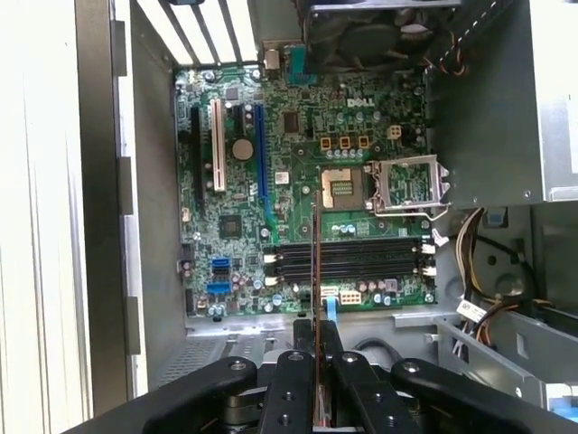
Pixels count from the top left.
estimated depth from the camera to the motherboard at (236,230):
14 in
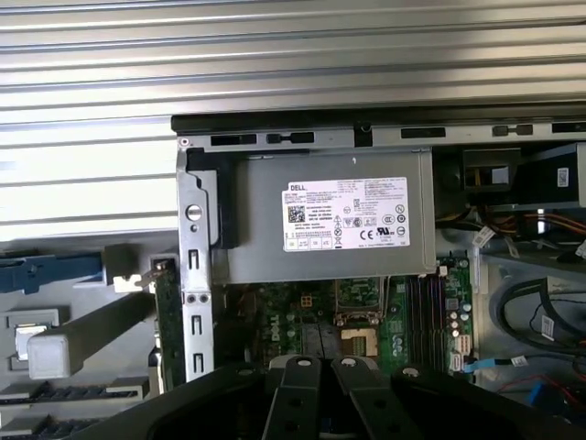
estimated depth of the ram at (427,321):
14 in
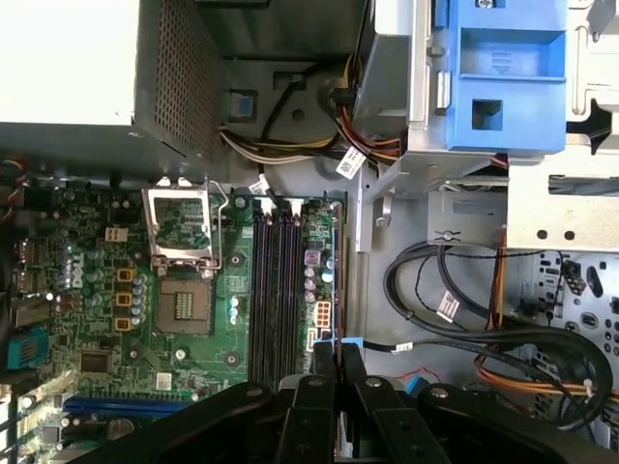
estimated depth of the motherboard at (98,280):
11 in
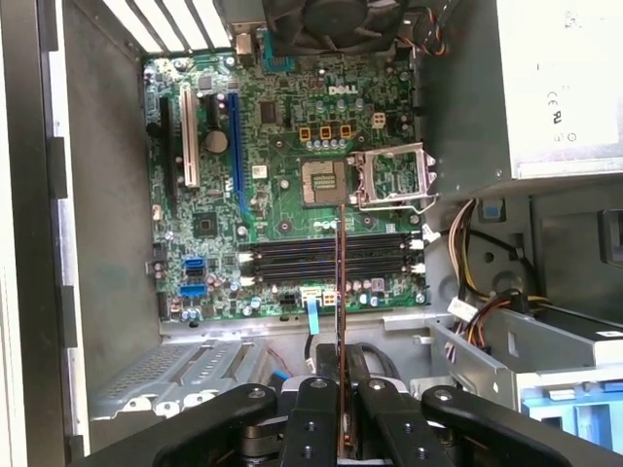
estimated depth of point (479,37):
9 in
